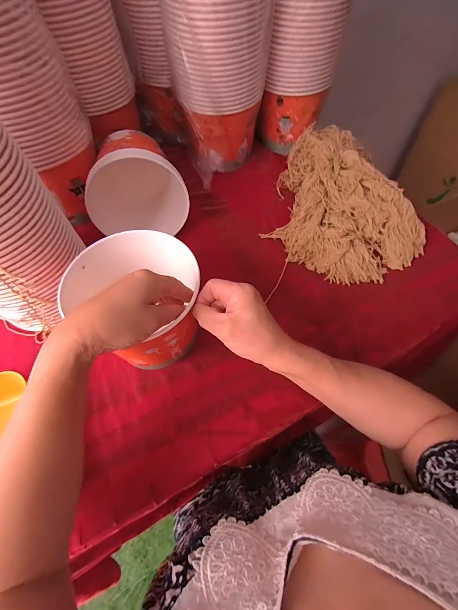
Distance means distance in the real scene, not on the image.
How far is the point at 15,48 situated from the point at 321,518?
0.615 metres

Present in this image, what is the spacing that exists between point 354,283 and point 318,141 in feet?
1.001

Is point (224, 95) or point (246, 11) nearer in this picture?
point (246, 11)

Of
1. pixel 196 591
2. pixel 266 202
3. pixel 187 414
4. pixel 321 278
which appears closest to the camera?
pixel 196 591

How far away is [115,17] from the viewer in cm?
50.6

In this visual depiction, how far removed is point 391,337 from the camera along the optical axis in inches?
17.14

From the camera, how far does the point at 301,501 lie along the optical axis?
261 mm

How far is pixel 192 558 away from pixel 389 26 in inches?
73.41

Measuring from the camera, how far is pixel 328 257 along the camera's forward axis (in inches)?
19.34

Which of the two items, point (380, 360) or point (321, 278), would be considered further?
point (321, 278)

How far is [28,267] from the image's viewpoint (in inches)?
14.02

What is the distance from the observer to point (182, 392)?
1.283 ft

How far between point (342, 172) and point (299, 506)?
1.698ft

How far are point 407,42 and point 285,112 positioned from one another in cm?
111.1

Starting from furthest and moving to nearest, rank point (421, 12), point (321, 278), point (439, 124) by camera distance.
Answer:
point (439, 124), point (421, 12), point (321, 278)

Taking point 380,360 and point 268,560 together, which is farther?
point 380,360

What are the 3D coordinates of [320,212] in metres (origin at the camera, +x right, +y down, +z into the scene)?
(0.165, -0.166, 0.498)

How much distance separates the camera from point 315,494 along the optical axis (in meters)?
0.261

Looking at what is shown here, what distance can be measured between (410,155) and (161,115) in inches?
59.41

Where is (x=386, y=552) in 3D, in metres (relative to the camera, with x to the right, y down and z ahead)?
(0.111, 0.174, 0.195)

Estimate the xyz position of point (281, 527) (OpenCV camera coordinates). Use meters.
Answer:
(0.047, 0.199, 0.248)

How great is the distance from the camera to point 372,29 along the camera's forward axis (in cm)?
126.3

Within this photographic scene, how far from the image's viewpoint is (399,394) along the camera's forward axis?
1.034 feet
